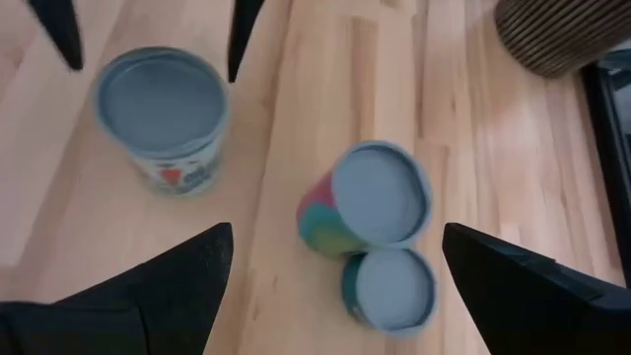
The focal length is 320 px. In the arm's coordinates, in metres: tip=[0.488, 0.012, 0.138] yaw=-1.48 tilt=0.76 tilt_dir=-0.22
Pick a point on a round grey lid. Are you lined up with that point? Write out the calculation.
Round grey lid: pixel (395, 279)
Spot straight below the gripper: (274, 269)
Error right in the picture ≈ 0.085 m
Error up in the picture ≈ -0.008 m
Picture right, in the arm's axes = (cos(yaw), sin(yaw)) = (cos(-1.48), sin(-1.48)) = (0.091, -0.996)
Picture up, in the arm's axes = (-sin(yaw), cos(yaw)) = (0.996, 0.091)
Move = error right × picture right + error up × picture up = 0.085 × (0.091, -0.996) + (-0.008) × (0.996, 0.091) = (0.000, -0.085) m
Target = tip + move = (0.488, 0.012) + (0.000, -0.085) = (0.488, -0.073) m
Distance to move = √(0.000² + (-0.085)²) = 0.085 m
Lined up (within 0.02 m)? 0.085 ≥ 0.02, so no
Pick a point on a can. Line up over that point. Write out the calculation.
Can: pixel (161, 99)
Spot straight below the gripper: (274, 269)
Error right in the picture ≈ -0.078 m
Error up in the picture ≈ 0.078 m
Picture right, in the arm's axes = (cos(yaw), sin(yaw)) = (cos(-1.48), sin(-1.48)) = (0.091, -0.996)
Picture up, in the arm's axes = (-sin(yaw), cos(yaw)) = (0.996, 0.091)
Move = error right × picture right + error up × picture up = -0.078 × (0.091, -0.996) + 0.078 × (0.996, 0.091) = (0.071, 0.085) m
Target = tip + move = (0.488, 0.012) + (0.071, 0.085) = (0.559, 0.097) m
Distance to move = √(0.071² + 0.085²) = 0.111 m
Lined up before the move (within 0.02 m)? 0.111 ≥ 0.02, so no
